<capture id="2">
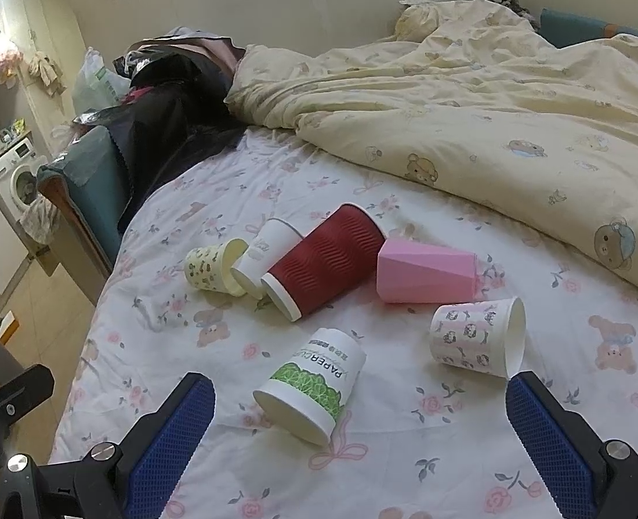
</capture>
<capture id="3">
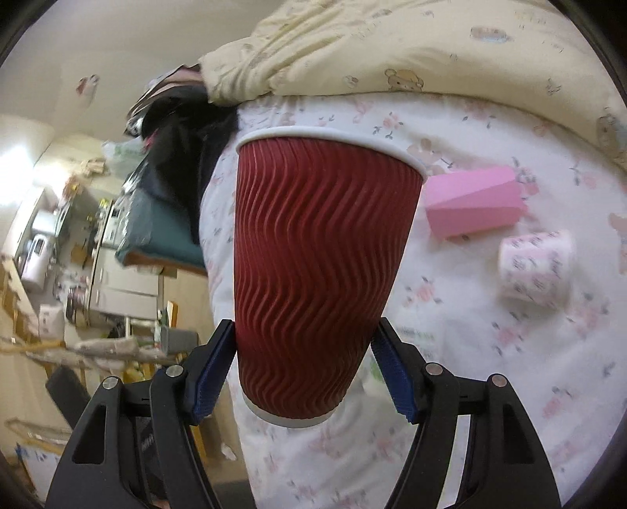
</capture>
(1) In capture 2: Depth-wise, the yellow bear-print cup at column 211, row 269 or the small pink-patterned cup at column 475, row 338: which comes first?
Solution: That's the small pink-patterned cup.
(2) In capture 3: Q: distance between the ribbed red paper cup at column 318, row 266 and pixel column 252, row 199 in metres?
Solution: Around 0.033 m.
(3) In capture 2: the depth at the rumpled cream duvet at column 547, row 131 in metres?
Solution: Estimated at 0.427 m.
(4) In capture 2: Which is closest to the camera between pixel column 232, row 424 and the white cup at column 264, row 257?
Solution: I'd say pixel column 232, row 424.
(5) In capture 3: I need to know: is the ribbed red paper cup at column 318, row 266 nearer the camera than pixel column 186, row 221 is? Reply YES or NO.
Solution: YES.
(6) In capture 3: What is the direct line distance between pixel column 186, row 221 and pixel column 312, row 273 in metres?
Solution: approx 0.577 m
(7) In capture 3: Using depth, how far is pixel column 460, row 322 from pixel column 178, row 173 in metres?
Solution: The distance is about 0.724 m.
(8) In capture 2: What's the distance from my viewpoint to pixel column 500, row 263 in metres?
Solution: I'd say 0.352 m.
